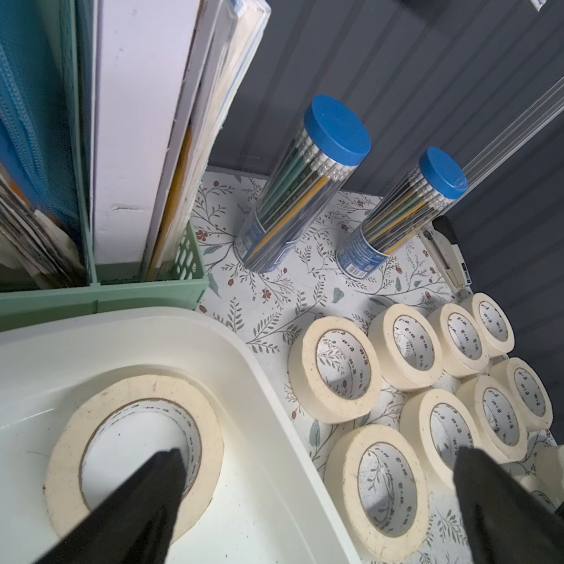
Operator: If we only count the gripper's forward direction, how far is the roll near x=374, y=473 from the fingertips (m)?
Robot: Around 0.176 metres forward.
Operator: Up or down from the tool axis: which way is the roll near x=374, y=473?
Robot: It's down.
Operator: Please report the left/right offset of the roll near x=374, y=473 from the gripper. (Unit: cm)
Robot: Roughly 6.9 centimetres to the right.
